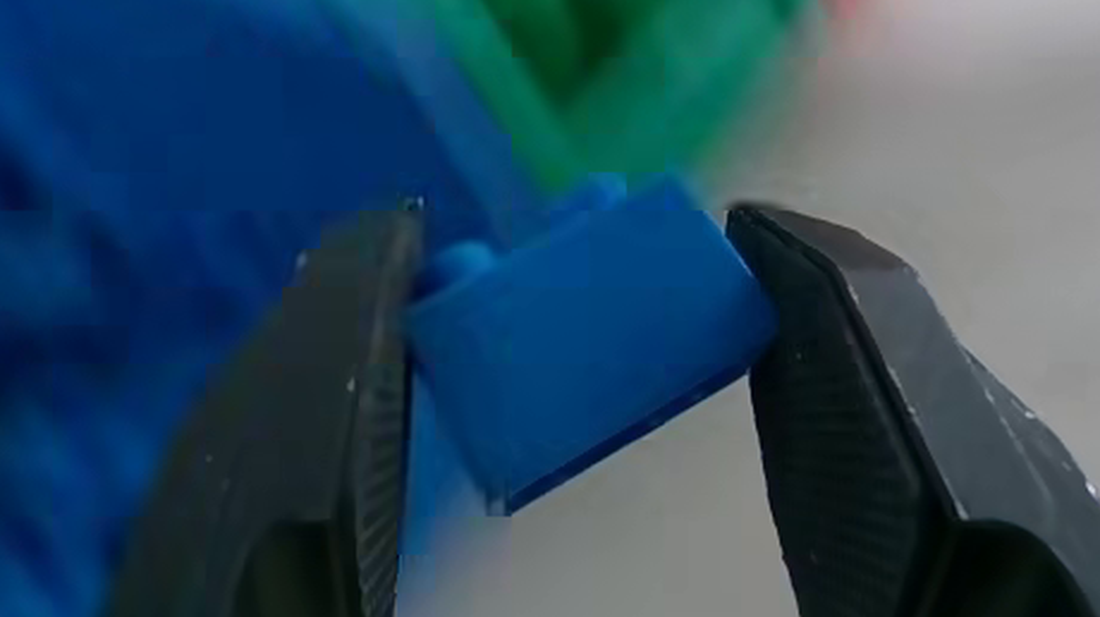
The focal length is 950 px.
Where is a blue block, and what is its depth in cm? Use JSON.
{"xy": [555, 350], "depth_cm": 8.6}
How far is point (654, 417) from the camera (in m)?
0.09
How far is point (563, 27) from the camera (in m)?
0.24
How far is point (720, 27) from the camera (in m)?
0.23
